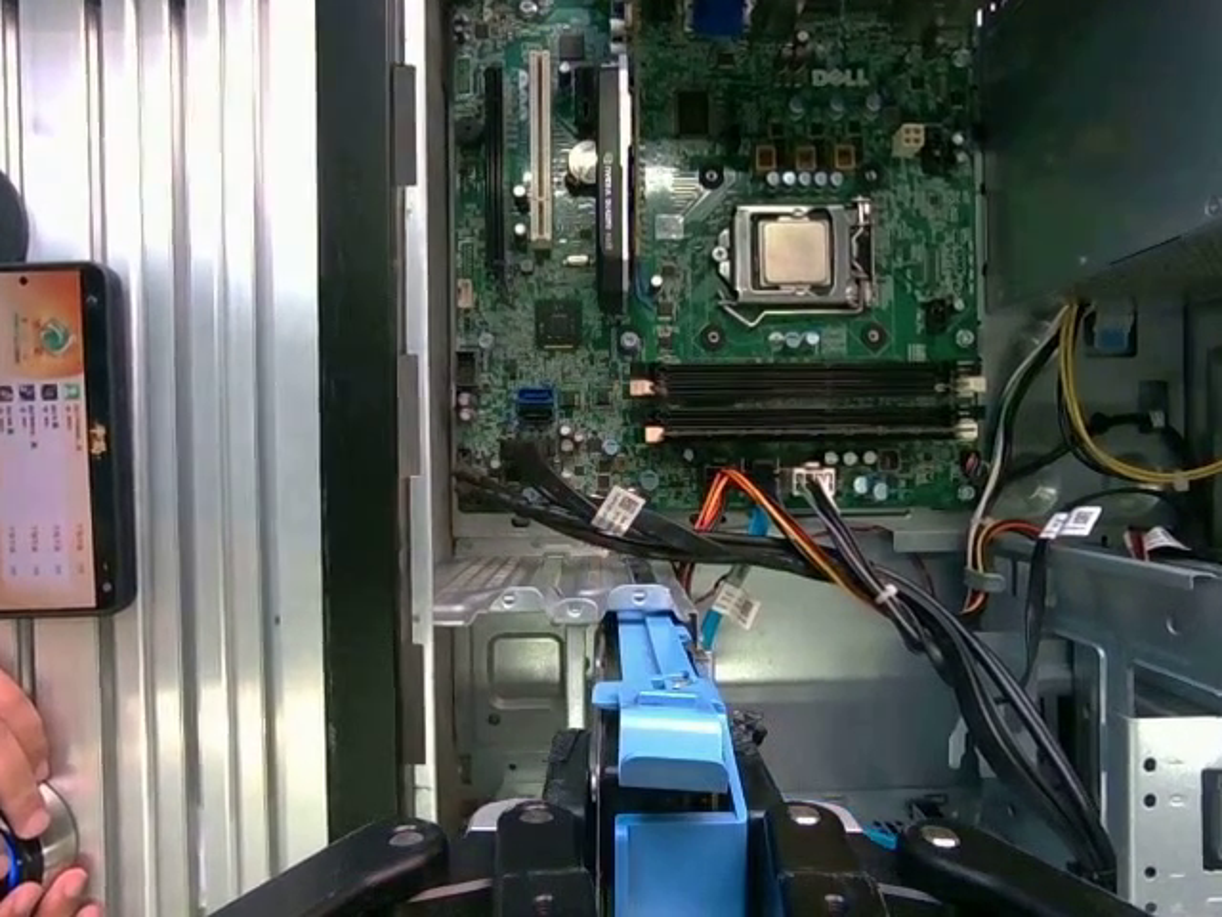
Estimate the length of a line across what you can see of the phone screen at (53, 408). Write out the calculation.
Actual size ≈ 15.8 cm
Opposite edges: (53, 272), (53, 608)
Size in the image = 608 - 272 = 336 px
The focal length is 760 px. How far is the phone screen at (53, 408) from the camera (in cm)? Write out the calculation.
Depth = focal length * actual size / size in the image = 760 * 15.8 / 336 = 35.7 cm
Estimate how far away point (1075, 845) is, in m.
0.241
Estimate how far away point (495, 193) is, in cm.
34.5
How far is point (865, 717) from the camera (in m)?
0.371
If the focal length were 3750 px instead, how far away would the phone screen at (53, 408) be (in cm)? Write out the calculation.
Depth = focal length * actual size / size in the image = 3750 * 15.8 / 336 = 176.3 cm
